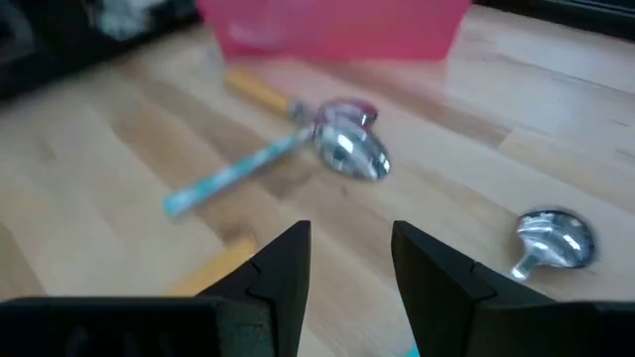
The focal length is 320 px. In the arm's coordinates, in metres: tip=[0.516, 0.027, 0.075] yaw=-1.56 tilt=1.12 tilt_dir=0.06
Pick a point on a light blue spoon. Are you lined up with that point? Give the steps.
Light blue spoon: pixel (233, 172)
Going straight down, the gripper lands at: (359, 315)
Gap right in the picture ~ -0.078 m
Gap up in the picture ~ 0.094 m
Picture right, in the arm's axes = (cos(yaw), sin(yaw)) = (cos(-1.56), sin(-1.56)) = (0.011, -1.000)
Picture up, in the arm's axes = (-sin(yaw), cos(yaw)) = (1.000, 0.011)
Move = gap right * picture right + gap up * picture up = -0.078 * (0.011, -1.000) + 0.094 * (1.000, 0.011) = (0.093, 0.079) m
Target = tip + move = (0.516, 0.027) + (0.093, 0.079) = (0.609, 0.106) m
Distance to move = sqrt(0.093**2 + 0.079**2) = 0.122 m
Lined up (within 0.02 m)? 0.122 >= 0.02, so no
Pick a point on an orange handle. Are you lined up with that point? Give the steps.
Orange handle: pixel (212, 269)
Going straight down, the gripper lands at: (359, 315)
Gap right in the picture ~ -0.077 m
Gap up in the picture ~ 0.024 m
Picture right, in the arm's axes = (cos(yaw), sin(yaw)) = (cos(-1.56), sin(-1.56)) = (0.011, -1.000)
Picture up, in the arm's axes = (-sin(yaw), cos(yaw)) = (1.000, 0.011)
Move = gap right * picture right + gap up * picture up = -0.077 * (0.011, -1.000) + 0.024 * (1.000, 0.011) = (0.023, 0.077) m
Target = tip + move = (0.516, 0.027) + (0.023, 0.077) = (0.539, 0.104) m
Distance to move = sqrt(0.023**2 + 0.077**2) = 0.080 m
Lined up (within 0.02 m)? 0.080 >= 0.02, so no
